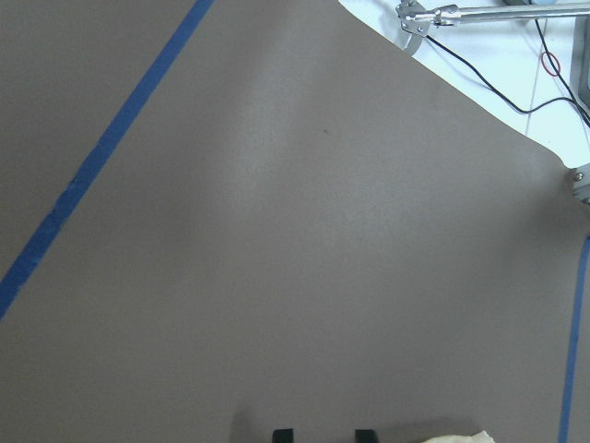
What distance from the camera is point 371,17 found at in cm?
52.1

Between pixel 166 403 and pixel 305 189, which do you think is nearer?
pixel 166 403

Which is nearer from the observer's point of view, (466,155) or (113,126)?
(113,126)

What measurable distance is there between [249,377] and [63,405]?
3.81 inches

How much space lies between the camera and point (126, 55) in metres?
0.27

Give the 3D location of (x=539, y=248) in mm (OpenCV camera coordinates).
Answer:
(217, 22, 380)

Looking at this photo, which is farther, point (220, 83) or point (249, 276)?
point (220, 83)

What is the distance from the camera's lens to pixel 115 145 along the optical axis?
0.26 m

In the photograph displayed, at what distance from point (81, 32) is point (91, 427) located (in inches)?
8.98

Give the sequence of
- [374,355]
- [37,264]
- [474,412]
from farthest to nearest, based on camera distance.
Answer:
1. [474,412]
2. [374,355]
3. [37,264]

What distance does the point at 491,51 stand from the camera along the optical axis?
0.61 metres

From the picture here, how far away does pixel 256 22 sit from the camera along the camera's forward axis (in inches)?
12.57

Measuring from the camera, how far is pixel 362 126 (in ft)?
1.10

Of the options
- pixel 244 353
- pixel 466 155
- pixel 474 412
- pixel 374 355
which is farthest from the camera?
pixel 466 155

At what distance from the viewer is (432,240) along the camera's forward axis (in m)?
0.33

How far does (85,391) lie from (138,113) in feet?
0.53

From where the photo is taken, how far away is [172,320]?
24.3cm

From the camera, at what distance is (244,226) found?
0.902ft

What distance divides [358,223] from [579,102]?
56.2 centimetres

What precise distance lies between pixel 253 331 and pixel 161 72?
0.18 meters

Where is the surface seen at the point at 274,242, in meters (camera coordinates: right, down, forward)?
(-0.014, 0.012, 0.280)

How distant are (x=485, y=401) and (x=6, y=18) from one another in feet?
1.32

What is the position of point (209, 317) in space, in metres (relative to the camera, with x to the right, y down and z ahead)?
(-0.050, 0.055, 0.252)
